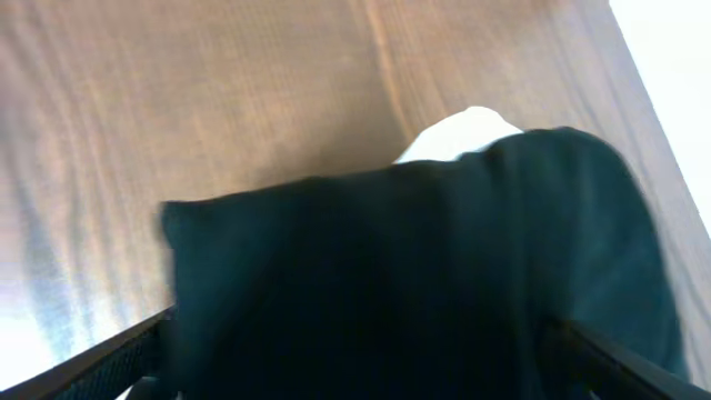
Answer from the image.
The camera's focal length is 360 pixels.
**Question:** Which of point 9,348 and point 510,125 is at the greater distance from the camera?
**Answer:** point 510,125

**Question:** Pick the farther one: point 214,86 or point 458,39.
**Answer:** point 458,39

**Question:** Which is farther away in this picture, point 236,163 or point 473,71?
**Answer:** point 473,71

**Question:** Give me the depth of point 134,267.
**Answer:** 152 mm

